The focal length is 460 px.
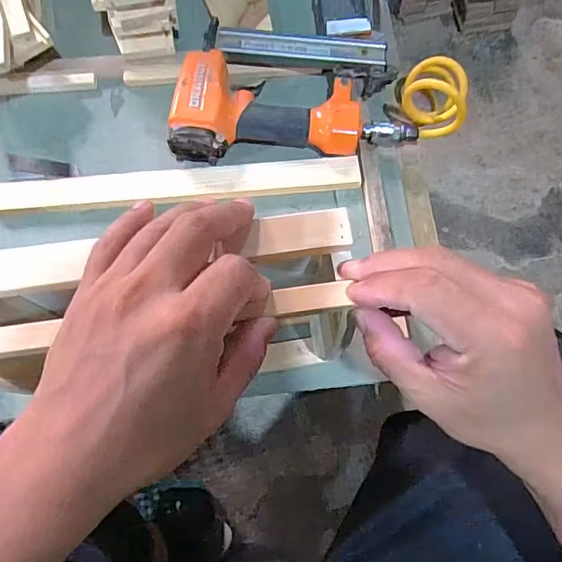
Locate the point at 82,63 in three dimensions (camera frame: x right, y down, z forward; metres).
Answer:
(-0.227, -0.249, 0.529)

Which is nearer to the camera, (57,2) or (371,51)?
(371,51)

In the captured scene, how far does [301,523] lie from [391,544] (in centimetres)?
48.6

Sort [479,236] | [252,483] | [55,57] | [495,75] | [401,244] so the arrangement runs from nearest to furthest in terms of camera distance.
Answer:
[401,244] < [55,57] < [252,483] < [479,236] < [495,75]

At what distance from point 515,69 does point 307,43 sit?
0.90 metres

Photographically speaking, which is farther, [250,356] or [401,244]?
[401,244]

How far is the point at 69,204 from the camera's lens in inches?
19.19

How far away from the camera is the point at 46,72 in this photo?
523mm

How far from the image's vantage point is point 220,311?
0.20m

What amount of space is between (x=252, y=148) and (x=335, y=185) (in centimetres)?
10.6

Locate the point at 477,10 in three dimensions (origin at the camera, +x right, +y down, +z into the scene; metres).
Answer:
(0.478, -0.657, 1.127)

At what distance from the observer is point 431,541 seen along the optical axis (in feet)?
1.24

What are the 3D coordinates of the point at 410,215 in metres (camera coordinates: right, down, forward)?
(0.142, -0.071, 0.506)

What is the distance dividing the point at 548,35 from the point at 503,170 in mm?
453

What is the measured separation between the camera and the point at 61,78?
20.57 inches

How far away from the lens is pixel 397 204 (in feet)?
1.65

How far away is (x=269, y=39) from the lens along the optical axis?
519mm

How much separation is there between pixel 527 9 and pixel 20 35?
1.27 meters

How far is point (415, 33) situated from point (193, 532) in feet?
4.17

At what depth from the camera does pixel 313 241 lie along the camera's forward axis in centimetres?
26.7

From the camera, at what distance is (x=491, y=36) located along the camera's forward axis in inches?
45.75

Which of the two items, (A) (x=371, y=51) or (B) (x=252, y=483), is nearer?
(A) (x=371, y=51)

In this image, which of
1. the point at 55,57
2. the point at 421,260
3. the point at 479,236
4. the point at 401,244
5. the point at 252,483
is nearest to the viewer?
the point at 421,260
